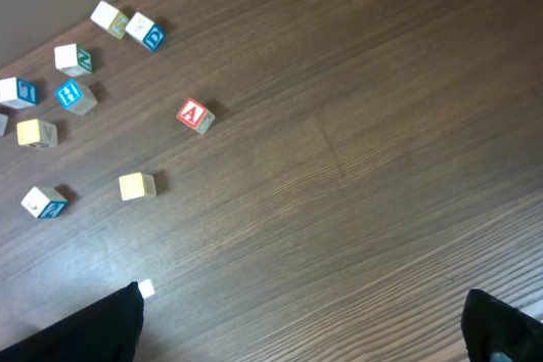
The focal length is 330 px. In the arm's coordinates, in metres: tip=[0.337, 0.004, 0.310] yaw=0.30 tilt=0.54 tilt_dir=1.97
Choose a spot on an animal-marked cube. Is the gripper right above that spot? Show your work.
Animal-marked cube: pixel (195, 116)
Spot straight below the gripper: (318, 240)
Gap right in the image ≈ -0.154 m
Gap up in the image ≈ 0.153 m
Image right, in the arm's axes = (cos(yaw), sin(yaw)) = (cos(0.30), sin(0.30)) = (0.955, 0.296)
Image up, in the arm's axes = (-sin(yaw), cos(yaw)) = (-0.296, 0.955)
Move = gap right × image right + gap up × image up = -0.154 × (0.955, 0.296) + 0.153 × (-0.296, 0.955) = (-0.192, 0.101) m
Target = tip + move = (0.337, 0.004) + (-0.192, 0.101) = (0.145, 0.105) m
Length of the move = √((-0.192)² + 0.101²) = 0.217 m
Lined up (within 0.02 m)? 0.217 ≥ 0.02, so no
